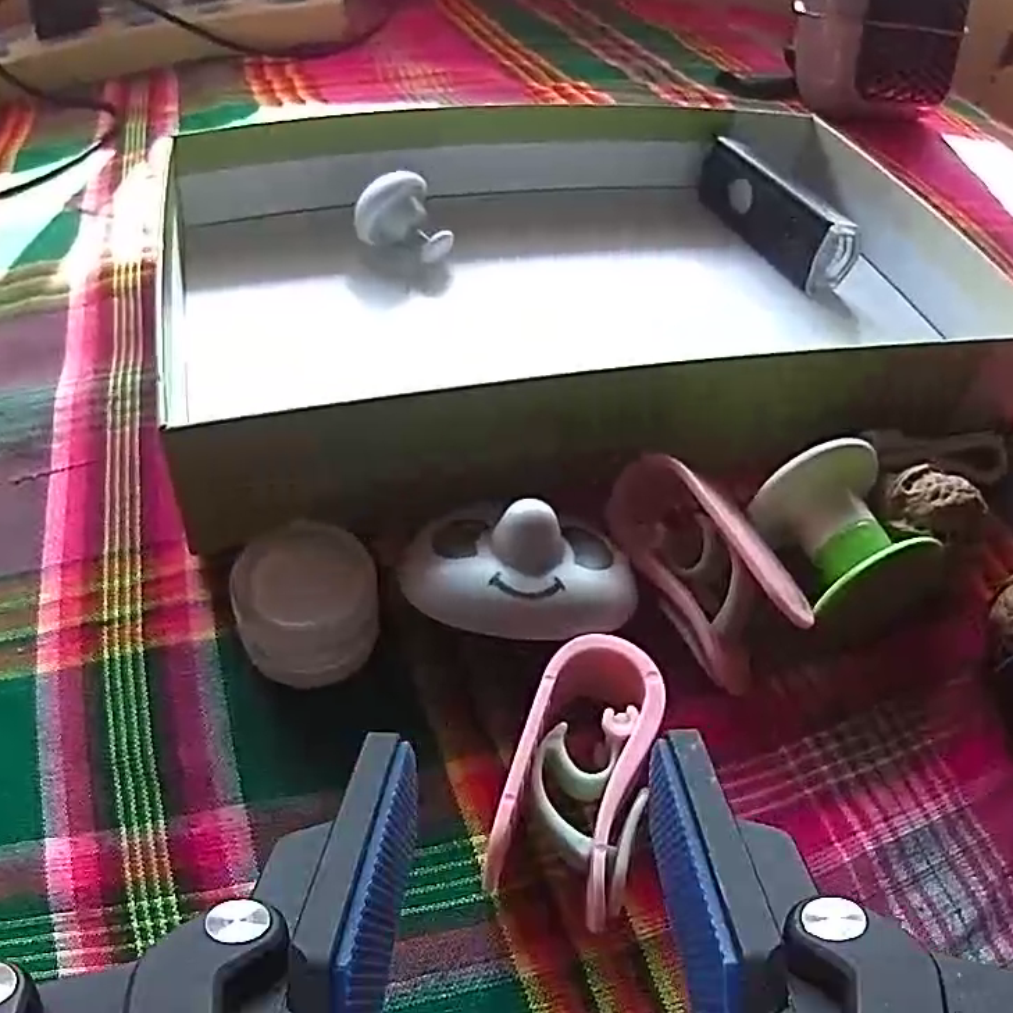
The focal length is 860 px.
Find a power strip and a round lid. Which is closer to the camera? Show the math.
Power strip: pixel (128, 34), depth ≈ 35.3 cm
Round lid: pixel (305, 596), depth ≈ 15.0 cm
Comparison: 15.0 < 35.3
Closer to the camera: round lid
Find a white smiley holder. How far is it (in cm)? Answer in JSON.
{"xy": [524, 562], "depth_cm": 15.3}
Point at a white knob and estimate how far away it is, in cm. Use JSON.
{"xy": [395, 214], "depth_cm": 24.1}
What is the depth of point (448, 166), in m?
0.273
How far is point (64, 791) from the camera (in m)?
0.137
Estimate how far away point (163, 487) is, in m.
0.185
